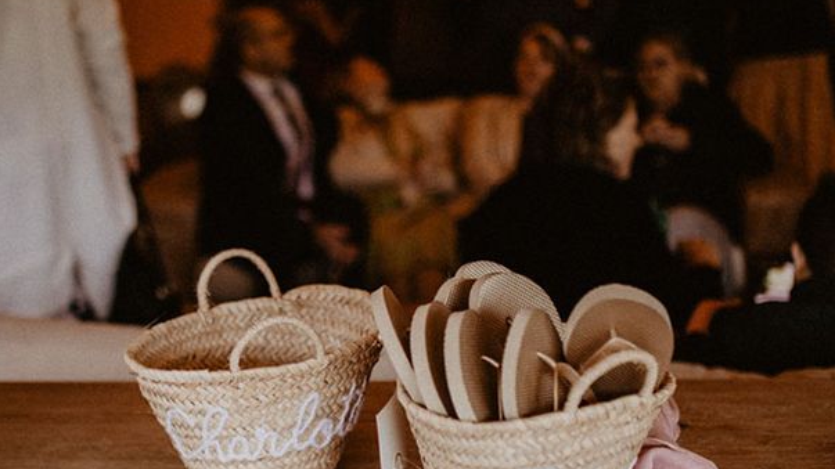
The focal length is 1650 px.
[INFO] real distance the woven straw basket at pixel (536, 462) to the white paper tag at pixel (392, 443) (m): 0.18
